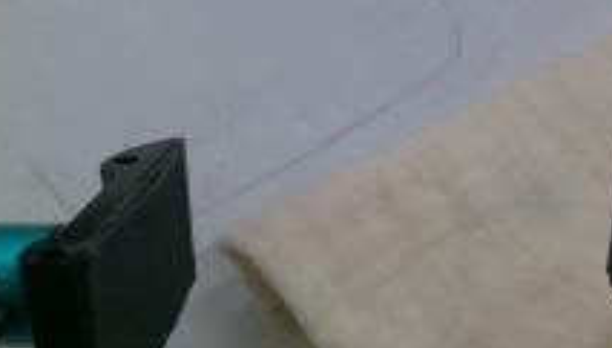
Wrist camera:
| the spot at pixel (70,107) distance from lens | 6.9 in |
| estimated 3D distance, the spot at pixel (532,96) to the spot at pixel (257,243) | 3.8 in |
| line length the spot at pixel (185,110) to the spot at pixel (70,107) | 1.2 in |
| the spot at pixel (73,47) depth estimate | 7.3 in |
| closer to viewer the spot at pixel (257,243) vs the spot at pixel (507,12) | the spot at pixel (257,243) |
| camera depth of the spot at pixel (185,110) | 7.0 in |
